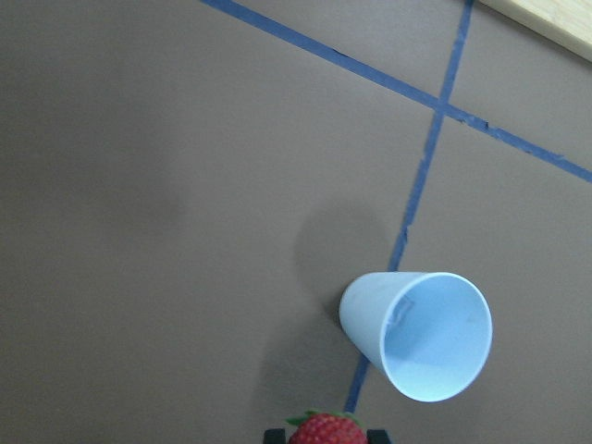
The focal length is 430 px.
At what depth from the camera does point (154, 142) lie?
28.0 cm

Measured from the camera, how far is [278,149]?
0.307 m

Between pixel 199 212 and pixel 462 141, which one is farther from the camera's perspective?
pixel 462 141

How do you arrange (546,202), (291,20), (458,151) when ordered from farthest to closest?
(546,202), (458,151), (291,20)

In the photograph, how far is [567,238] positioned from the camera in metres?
0.395

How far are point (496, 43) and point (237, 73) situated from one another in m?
0.227

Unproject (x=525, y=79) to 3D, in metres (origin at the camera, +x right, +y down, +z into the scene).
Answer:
(0.201, -0.127, 0.375)

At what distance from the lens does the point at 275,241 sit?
0.307m

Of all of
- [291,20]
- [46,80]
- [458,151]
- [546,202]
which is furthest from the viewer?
[546,202]

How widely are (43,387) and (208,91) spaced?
214 millimetres

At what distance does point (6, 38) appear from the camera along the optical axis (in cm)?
25.3

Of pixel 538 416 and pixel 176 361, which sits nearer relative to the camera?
pixel 176 361

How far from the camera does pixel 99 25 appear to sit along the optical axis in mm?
268

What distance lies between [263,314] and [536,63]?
32.2cm

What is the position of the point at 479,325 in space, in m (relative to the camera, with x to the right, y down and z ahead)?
(0.116, 0.064, 0.273)

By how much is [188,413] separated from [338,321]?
0.400 feet

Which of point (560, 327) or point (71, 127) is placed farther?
point (560, 327)

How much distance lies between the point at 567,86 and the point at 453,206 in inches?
6.55

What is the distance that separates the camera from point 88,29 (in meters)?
0.266

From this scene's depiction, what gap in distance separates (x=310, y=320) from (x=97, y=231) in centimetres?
15.7

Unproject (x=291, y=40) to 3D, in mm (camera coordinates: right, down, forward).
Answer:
(-3, -132, 308)

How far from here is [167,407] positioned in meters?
0.286

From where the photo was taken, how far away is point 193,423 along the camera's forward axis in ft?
0.955
